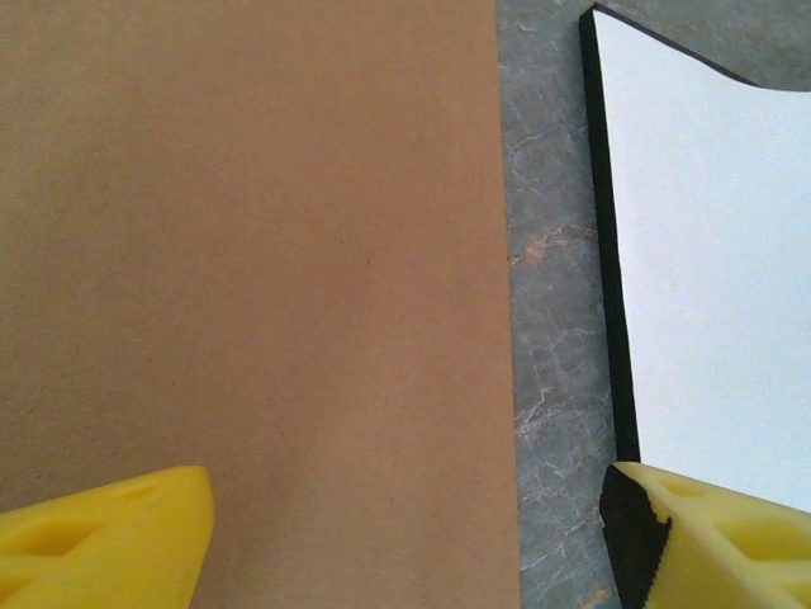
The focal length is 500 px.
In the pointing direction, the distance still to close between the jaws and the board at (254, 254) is 4.4 inches.
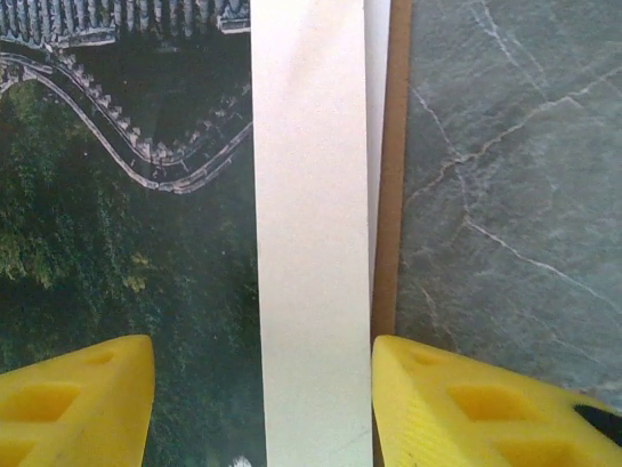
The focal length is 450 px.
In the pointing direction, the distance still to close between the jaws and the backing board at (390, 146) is 0.8 inches.
